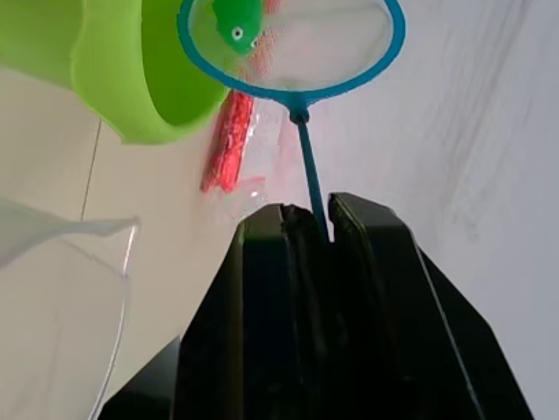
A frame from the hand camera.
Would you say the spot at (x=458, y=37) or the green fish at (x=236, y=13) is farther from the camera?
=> the spot at (x=458, y=37)
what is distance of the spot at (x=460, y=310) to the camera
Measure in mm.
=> 65 millimetres
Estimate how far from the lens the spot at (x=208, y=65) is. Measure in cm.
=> 16 centimetres
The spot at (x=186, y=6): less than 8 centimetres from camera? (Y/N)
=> N
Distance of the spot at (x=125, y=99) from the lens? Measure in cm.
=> 16 centimetres
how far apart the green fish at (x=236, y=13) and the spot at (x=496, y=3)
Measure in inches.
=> 22 inches
